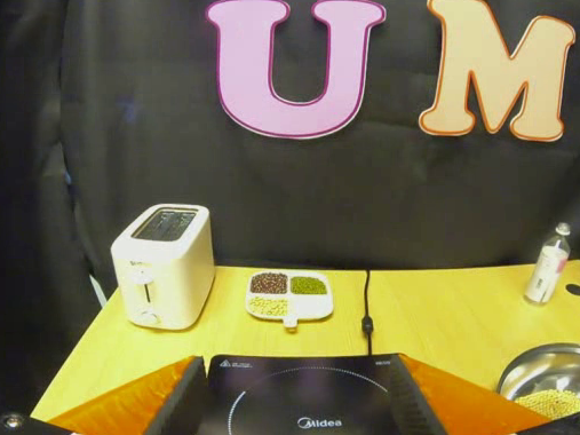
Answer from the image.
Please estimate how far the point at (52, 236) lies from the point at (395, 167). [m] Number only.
0.740

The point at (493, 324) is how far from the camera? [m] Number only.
0.555

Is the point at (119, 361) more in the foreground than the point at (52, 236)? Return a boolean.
true

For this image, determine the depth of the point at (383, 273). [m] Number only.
0.732

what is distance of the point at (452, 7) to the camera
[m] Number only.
0.485

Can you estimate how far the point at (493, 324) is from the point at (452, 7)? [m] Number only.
0.637

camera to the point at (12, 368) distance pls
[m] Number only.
0.556

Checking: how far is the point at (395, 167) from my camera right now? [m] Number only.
0.641

